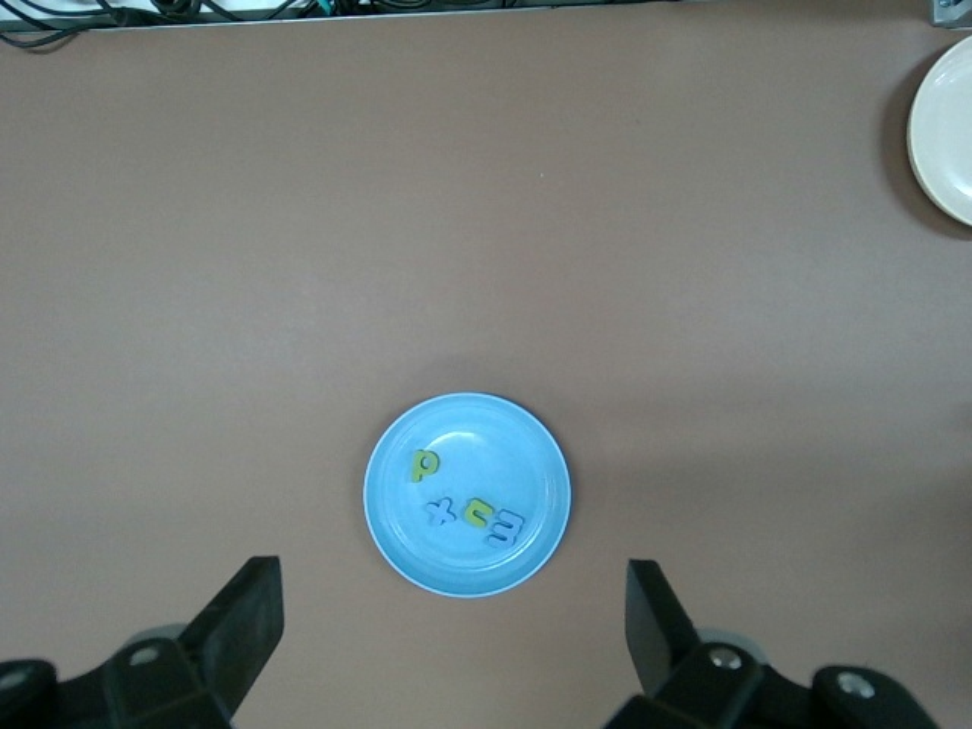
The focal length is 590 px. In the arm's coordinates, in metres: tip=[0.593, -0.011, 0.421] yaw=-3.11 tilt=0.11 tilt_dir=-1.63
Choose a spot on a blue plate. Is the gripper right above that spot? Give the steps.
Blue plate: pixel (467, 479)
Where the gripper would land: (477, 442)
Error right in the image ≈ -0.011 m
Error up in the image ≈ -0.037 m
Image right, in the arm's axes = (cos(yaw), sin(yaw)) = (cos(-3.11), sin(-3.11)) = (-1.000, -0.032)
Image up, in the arm's axes = (-sin(yaw), cos(yaw)) = (0.032, -1.000)
Move = error right · image right + error up · image up = -0.011 · (-1.000, -0.032) + (-0.037) · (0.032, -1.000) = (0.010, 0.037) m
Goal = tip + move = (0.593, -0.011) + (0.010, 0.037) = (0.603, 0.026) m
Length of the move = √(0.010² + 0.037²) = 0.038 m
Lined up (within 0.02 m)? 0.038 ≥ 0.02, so no
